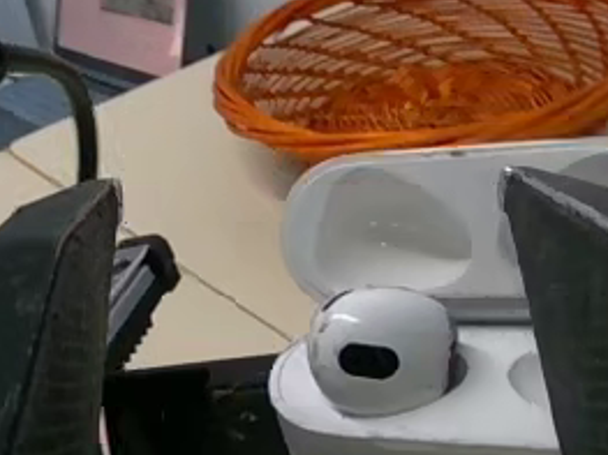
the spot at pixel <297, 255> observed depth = 12.7 cm.
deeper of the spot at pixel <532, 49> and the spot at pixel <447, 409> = The spot at pixel <532, 49>.
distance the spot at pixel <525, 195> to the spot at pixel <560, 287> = 1.2 cm.
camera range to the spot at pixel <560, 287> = 9.0 cm.
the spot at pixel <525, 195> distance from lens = 9.7 cm.
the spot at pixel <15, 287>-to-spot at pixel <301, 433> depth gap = 3.7 cm.
